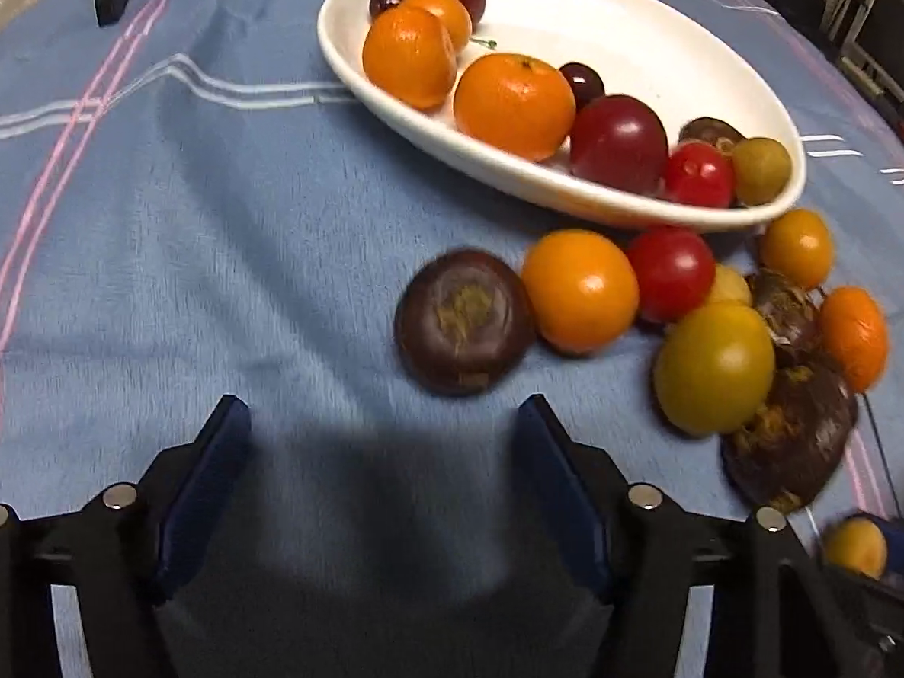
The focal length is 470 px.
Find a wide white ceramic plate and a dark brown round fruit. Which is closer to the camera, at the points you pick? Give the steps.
Wide white ceramic plate: at (559, 14), depth ~ 25.5 cm
Dark brown round fruit: at (465, 326), depth ~ 11.3 cm
Comparison: 11.3 < 25.5
Closer: dark brown round fruit
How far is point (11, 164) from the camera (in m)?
0.173
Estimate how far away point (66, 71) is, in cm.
22.0
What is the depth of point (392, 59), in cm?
16.1
